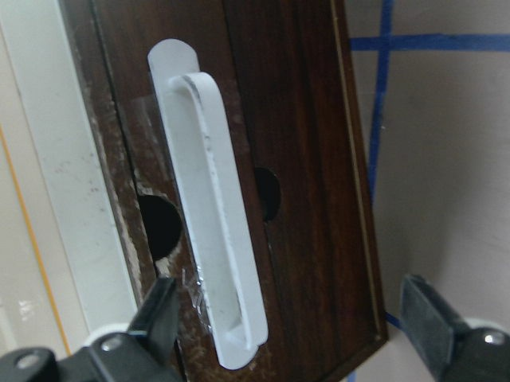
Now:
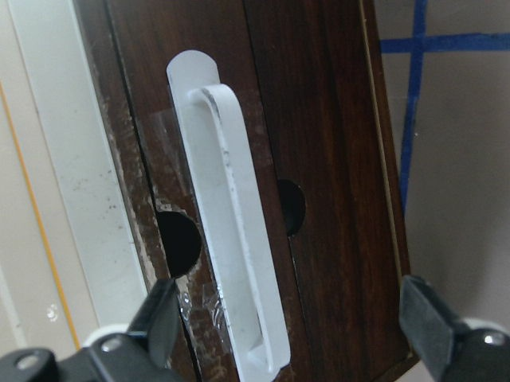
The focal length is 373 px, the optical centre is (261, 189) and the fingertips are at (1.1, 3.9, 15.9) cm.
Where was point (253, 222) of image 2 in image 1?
[233, 205]
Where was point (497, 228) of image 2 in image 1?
[457, 215]
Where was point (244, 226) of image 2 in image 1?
[224, 208]
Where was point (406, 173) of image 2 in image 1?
[374, 164]
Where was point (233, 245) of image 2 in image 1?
[212, 228]
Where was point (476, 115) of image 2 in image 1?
[438, 110]
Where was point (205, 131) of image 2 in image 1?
[186, 118]
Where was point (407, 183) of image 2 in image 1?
[375, 173]
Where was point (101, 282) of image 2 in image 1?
[83, 264]
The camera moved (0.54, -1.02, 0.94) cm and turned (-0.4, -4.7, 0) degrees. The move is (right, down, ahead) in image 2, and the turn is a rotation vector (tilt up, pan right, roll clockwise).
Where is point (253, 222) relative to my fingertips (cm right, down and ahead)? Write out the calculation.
Match in image 1: (233, 205)
Lens distortion: small
With the camera's turn undone = (233, 205) rotated by (0.4, 4.7, 0) degrees = (264, 202)
Parallax in y = 202 − 222 = -20 px
Pixels from centre = 202 − 189 = 13 px
Depth = (focal length × move down − pixels from centre × move ahead) / parallax = (373 × (-1.02) − 13 × 0.94) / (-20) = (-380.46 − 12.22) / (-20) = -392.68 / (-20) = 19.6 cm
Right of the camera = (x − centre x) × depth / focal length = (253 − 261) × 19.6 / 373 = -0.4 cm
Down from the camera = (y − centre y) × depth / focal length = (222 − 189) × 19.6 / 373 = 1.7 cm
From the fingertips = (right, down, depth) − fingertips = (-0.4, 1.7, 19.6) − (1.1, 3.9, 15.9) = (-1.5, -2.2, 3.7) cm
Between the fingers? no
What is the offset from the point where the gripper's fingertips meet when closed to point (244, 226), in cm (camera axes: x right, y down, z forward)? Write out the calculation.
Match in image 1: (224, 208)
Lens distortion: small
With the camera's turn undone = (224, 208) rotated by (0.4, 4.7, 0) degrees = (255, 205)
Parallax in y = 205 − 226 = -21 px
Pixels from centre = 205 − 189 = 16 px
Depth = (focal length × move down − pixels from centre × move ahead) / parallax = (373 × (-1.02) − 16 × 0.94) / (-21) = (-380.46 − 15.04) / (-21) = -395.5 / (-21) = 18.8 cm
Right of the camera = (x − centre x) × depth / focal length = (244 − 261) × 18.8 / 373 = -0.9 cm
Down from the camera = (y − centre y) × depth / focal length = (226 − 189) × 18.8 / 373 = 1.9 cm
From the fingertips = (right, down, depth) − fingertips = (-0.9, 1.9, 18.8) − (1.1, 3.9, 15.9) = (-2.0, -2.0, 2.9) cm
Between the fingers? no
